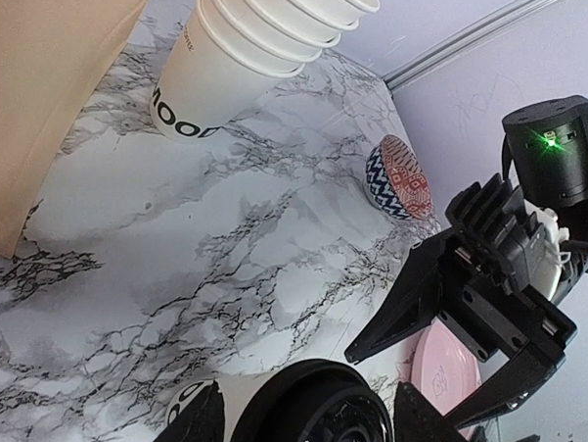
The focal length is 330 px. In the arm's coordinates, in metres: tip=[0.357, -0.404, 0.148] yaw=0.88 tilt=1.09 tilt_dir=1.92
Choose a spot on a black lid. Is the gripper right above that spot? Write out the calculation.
Black lid: at (319, 419)
Where the gripper would land: (268, 398)
Offset right in the picture ≈ 0.016 m
Offset up in the picture ≈ -0.009 m
Picture right, in the arm's axes = (cos(yaw), sin(yaw)) = (cos(0.88), sin(0.88)) = (0.637, 0.771)
Picture up, in the arm's axes = (-sin(yaw), cos(yaw)) = (-0.771, 0.637)
Move = offset right × picture right + offset up × picture up = 0.016 × (0.637, 0.771) + (-0.009) × (-0.771, 0.637) = (0.017, 0.007) m
Target = tip + move = (0.357, -0.404) + (0.017, 0.007) = (0.374, -0.397) m
Distance to move = √(0.017² + 0.007²) = 0.018 m
Lined up (within 0.02 m)? 0.018 < 0.02, so yes
